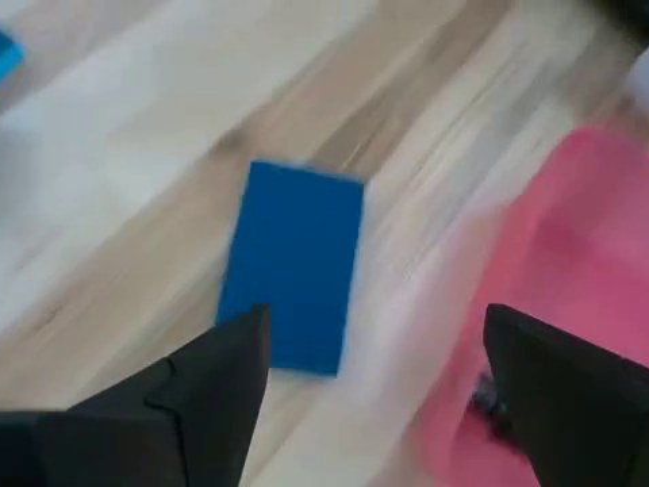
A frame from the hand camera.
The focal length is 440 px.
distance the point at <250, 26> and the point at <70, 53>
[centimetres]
10.8 cm
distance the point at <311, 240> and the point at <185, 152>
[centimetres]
8.8 cm
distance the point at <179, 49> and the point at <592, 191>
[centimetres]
27.7 cm
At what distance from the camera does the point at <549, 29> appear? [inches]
13.3 in
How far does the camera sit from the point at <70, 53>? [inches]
10.1 in
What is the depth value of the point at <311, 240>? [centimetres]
22.9 cm
